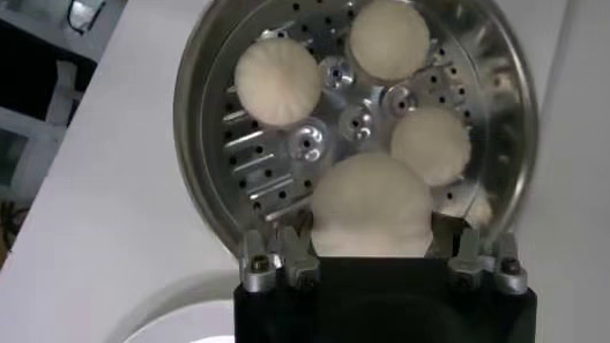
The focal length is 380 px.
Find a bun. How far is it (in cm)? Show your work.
Location: (371, 203)
Endpoints: (311, 204), (432, 204)
Apparent size = 432 − 311 = 121 px
Real size ≈ 7.5 cm
Distance = focal length × real size ÷ apparent size = 380 × 7.5 ÷ 121 = 23.6 cm
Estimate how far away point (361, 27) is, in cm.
34.5
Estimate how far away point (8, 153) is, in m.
0.876
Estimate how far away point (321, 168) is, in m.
0.348
